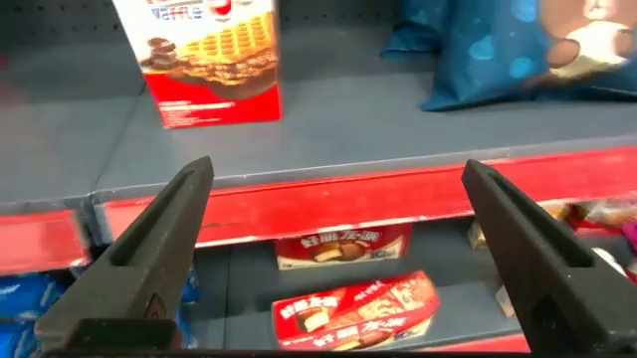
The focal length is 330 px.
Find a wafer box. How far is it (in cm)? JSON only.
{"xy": [213, 60], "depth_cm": 25.4}
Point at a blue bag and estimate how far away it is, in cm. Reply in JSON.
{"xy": [508, 50], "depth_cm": 24.7}
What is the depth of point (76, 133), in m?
0.279
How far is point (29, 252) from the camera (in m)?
0.223
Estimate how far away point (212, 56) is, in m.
0.251
